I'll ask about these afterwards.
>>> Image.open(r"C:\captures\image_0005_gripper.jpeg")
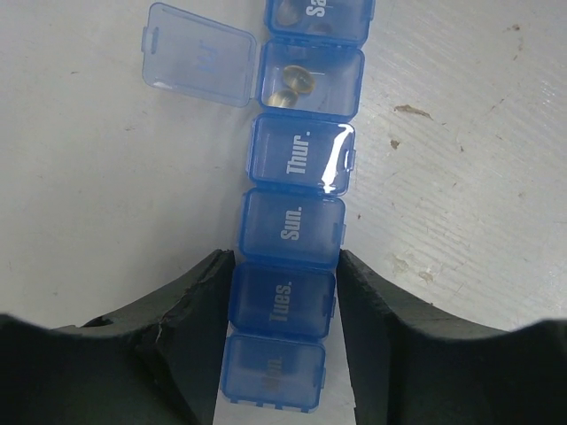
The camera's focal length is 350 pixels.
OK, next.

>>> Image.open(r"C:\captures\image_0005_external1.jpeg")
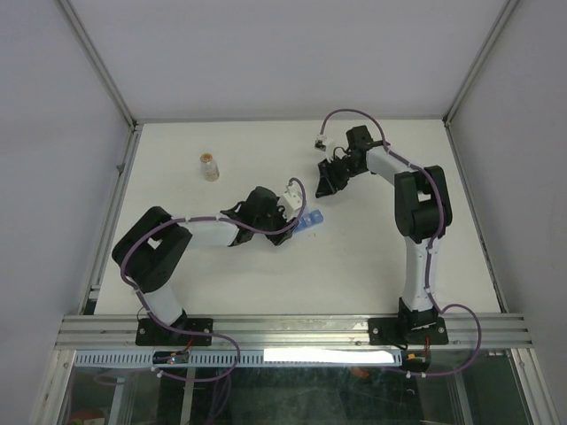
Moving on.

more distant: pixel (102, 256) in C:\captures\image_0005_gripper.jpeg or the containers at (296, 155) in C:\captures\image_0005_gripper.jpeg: Pixel (102, 256) in C:\captures\image_0005_gripper.jpeg
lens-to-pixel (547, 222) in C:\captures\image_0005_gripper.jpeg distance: 15.2 centimeters
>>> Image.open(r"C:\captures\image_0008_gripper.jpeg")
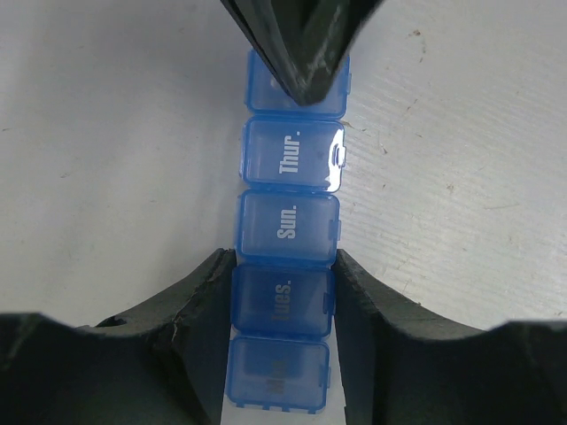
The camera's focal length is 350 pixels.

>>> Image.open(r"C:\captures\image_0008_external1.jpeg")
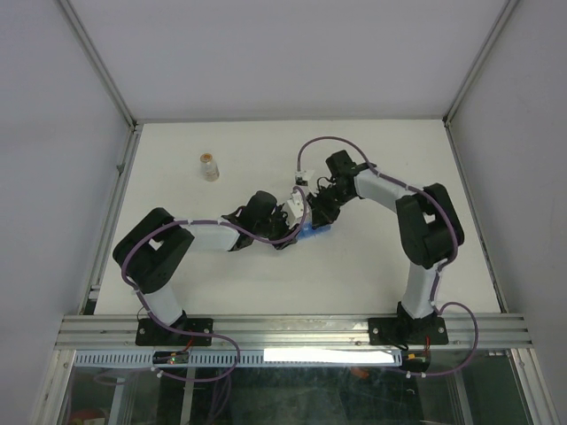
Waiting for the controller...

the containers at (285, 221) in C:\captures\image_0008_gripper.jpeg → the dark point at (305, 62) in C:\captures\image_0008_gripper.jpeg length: 6.0 centimeters
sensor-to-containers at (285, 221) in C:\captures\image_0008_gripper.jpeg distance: 13.4 centimeters
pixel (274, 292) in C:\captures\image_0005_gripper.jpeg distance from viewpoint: 13.4 centimeters
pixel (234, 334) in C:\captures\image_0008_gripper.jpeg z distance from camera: 13.6 centimeters
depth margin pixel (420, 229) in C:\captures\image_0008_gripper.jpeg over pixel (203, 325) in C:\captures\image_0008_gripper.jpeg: 6.6 centimeters
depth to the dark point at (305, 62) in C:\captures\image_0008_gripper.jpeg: 9.4 centimeters
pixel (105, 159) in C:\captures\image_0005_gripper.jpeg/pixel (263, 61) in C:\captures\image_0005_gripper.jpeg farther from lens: Pixel (105, 159) in C:\captures\image_0005_gripper.jpeg
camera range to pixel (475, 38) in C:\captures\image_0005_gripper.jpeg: 15.0 centimeters
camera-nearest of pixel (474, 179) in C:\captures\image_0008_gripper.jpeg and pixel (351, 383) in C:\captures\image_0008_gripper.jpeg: Pixel (351, 383) in C:\captures\image_0008_gripper.jpeg
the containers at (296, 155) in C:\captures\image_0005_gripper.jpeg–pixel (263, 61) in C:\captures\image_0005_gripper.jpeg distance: 4.0 centimeters
